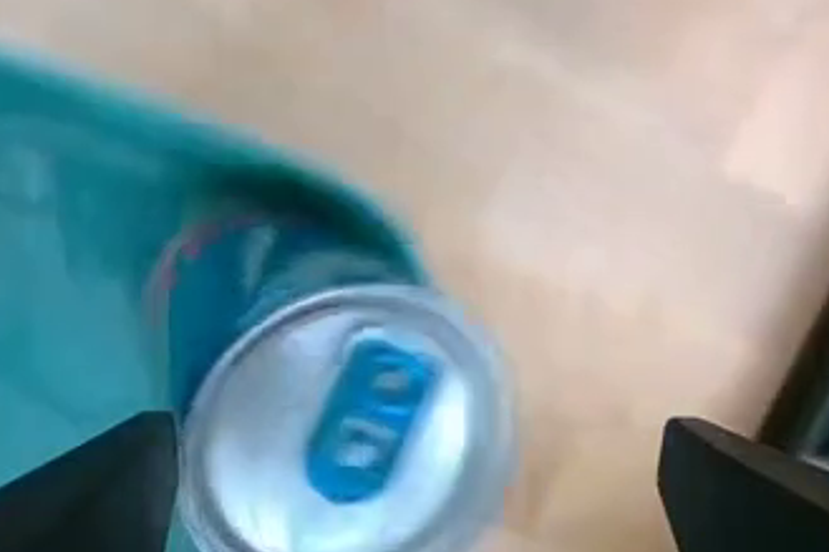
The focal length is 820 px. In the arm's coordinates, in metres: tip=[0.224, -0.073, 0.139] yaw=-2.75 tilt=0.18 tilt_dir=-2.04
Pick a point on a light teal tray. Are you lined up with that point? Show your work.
Light teal tray: pixel (3, 182)
Where the gripper would land: (395, 389)
Gap right in the picture ≈ -0.089 m
Gap up in the picture ≈ 0.021 m
Picture right, in the arm's axes = (cos(yaw), sin(yaw)) = (cos(-2.75), sin(-2.75)) = (-0.924, -0.382)
Picture up, in the arm's axes = (-sin(yaw), cos(yaw)) = (0.382, -0.924)
Move = gap right · picture right + gap up · picture up = -0.089 · (-0.924, -0.382) + 0.021 · (0.382, -0.924) = (0.090, 0.015) m
Goal = tip + move = (0.224, -0.073) + (0.090, 0.015) = (0.314, -0.058) m
Length of the move = √(0.090² + 0.015²) = 0.091 m
Lined up (within 0.02 m)? 0.091 ≥ 0.02, so no
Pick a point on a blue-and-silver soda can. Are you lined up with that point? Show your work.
Blue-and-silver soda can: pixel (333, 369)
Where the gripper would land: (395, 389)
Gap right in the picture ≈ -0.010 m
Gap up in the picture ≈ 0.003 m
Picture right, in the arm's axes = (cos(yaw), sin(yaw)) = (cos(-2.75), sin(-2.75)) = (-0.924, -0.382)
Picture up, in the arm's axes = (-sin(yaw), cos(yaw)) = (0.382, -0.924)
Move = gap right · picture right + gap up · picture up = -0.010 · (-0.924, -0.382) + 0.003 · (0.382, -0.924) = (0.010, 0.001) m
Goal = tip + move = (0.224, -0.073) + (0.010, 0.001) = (0.234, -0.072) m
Length of the move = √(0.010² + 0.001²) = 0.010 m
Lined up (within 0.02 m)? 0.010 < 0.02, so yes
